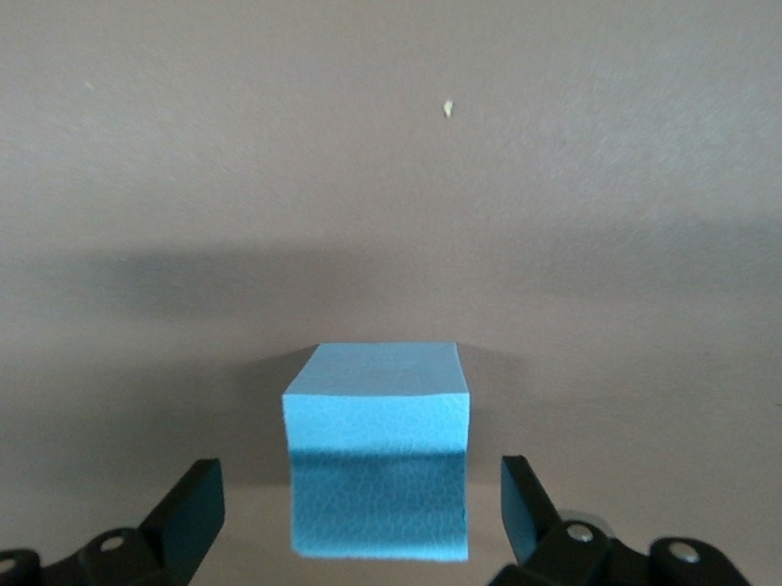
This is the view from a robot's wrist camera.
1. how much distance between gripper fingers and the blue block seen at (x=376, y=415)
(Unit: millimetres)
34
